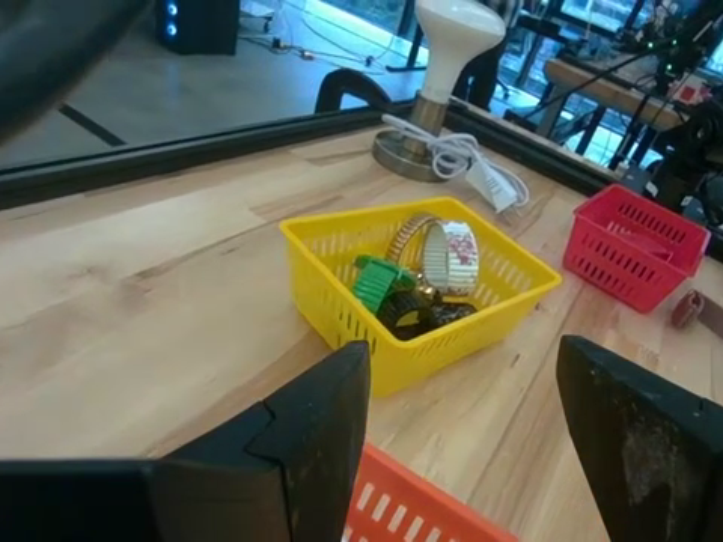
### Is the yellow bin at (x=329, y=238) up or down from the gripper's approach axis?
Down.

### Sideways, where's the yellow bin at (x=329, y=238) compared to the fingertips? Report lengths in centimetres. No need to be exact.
Left: 7 centimetres.

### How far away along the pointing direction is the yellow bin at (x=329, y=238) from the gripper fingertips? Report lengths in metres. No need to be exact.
0.20 metres.

